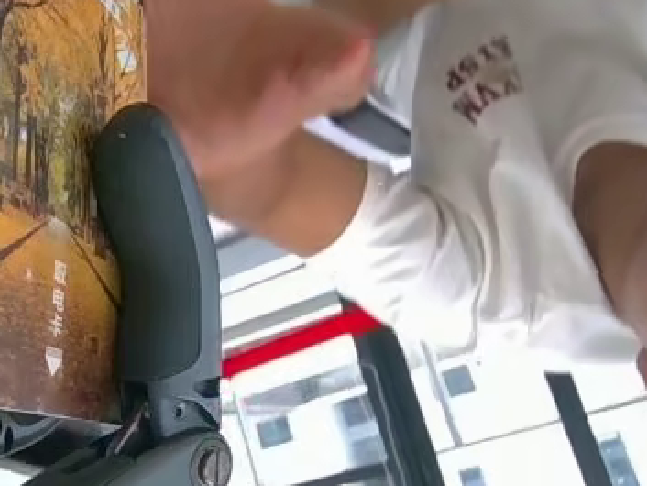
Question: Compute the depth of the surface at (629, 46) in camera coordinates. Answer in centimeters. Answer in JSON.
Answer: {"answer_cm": 73.6}

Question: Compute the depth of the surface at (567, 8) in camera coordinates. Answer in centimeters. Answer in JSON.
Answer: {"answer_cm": 74.3}

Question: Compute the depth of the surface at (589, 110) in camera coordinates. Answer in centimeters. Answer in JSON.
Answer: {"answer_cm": 71.6}

